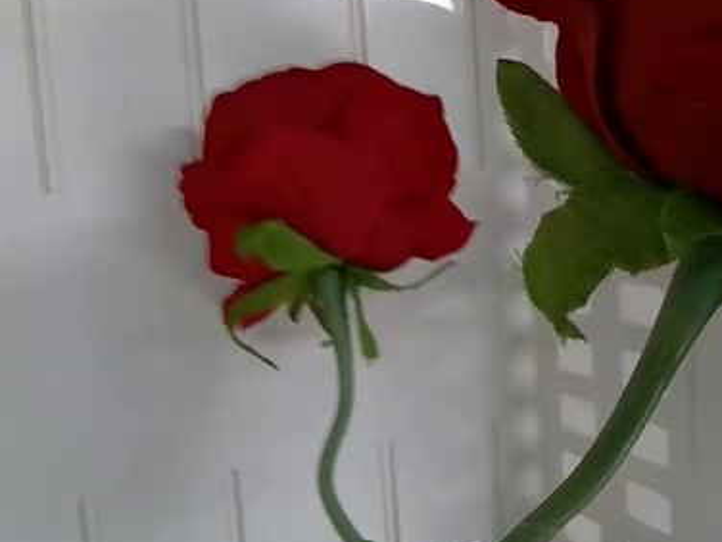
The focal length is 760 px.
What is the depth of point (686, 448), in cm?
26.6
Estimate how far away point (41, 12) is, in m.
0.241
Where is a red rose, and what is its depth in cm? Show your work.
Pixel: (356, 164)
Opposite edges: (185, 201), (454, 145)
Size in pixels = sqrt((454 - 185)^2 + (201 - 145)^2) = 275 px
Actual size ≈ 8.2 cm
Distance = focal length * actual size / size in pixels = 760 * 8.2 / 275 = 22.7 cm
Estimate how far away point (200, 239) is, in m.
0.265
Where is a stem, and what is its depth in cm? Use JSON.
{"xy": [331, 289], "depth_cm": 22.7}
